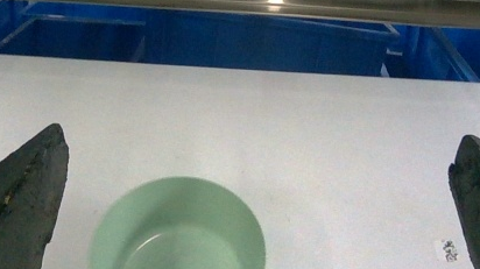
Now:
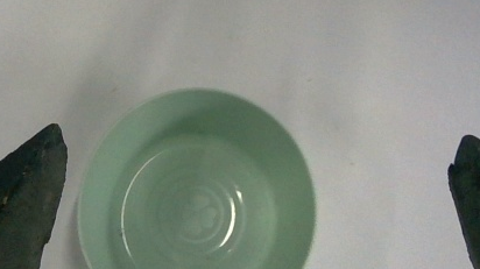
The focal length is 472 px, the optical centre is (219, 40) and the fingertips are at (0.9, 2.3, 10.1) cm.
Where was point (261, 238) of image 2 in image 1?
out of view
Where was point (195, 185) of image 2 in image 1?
[172, 263]
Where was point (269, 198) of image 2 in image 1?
[233, 256]
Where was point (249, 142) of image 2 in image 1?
[208, 218]
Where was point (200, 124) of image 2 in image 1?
[168, 214]
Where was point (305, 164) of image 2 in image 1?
[254, 217]
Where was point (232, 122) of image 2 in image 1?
[192, 205]
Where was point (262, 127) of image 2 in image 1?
[215, 200]
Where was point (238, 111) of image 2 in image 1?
[195, 192]
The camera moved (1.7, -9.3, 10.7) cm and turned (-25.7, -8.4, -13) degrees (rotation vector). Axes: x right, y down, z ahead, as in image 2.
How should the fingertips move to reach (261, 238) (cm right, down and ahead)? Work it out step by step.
Match in image 1: out of view, so can't triangulate
Depth by eye: about 26.8 cm
Right of the camera = (x - centre x) * depth / focal length = (261 - 219) * 26.8 / 472 = 2.4 cm
Down from the camera = (y - centre y) * depth / focal length = (238 - 40) * 26.8 / 472 = 11.2 cm
From the fingertips = (right, down, depth) - fingertips = (2.4, 11.2, 26.8) - (0.9, 2.3, 10.1) = (1.5, 8.9, 16.7) cm
Between the fingers? no
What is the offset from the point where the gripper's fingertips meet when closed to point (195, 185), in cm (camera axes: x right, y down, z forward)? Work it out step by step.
Match in image 1: (172, 263)
Lens distortion: small
With the camera's turn undone = (172, 263) rotated by (25.7, 8.4, 13) degrees = (222, 30)
Shift in y = 30 - 185 = -155 px
Pixels from centre = 30 - 40 = -10 px
Depth = (focal length * move down - pixels from centre * move ahead) / shift = (472 * (-9.3) - (-10) * 10.7) / (-155) = (-4389.6 - (-107)) / (-155) = -4282.6 / (-155) = 27.6 cm
Right of the camera = (x - centre x) * depth / focal length = (195 - 219) * 27.6 / 472 = -1.4 cm
Down from the camera = (y - centre y) * depth / focal length = (185 - 40) * 27.6 / 472 = 8.5 cm
From the fingertips = (right, down, depth) - fingertips = (-1.4, 8.5, 27.6) - (0.9, 2.3, 10.1) = (-2.3, 6.2, 17.5) cm
Between the fingers? no
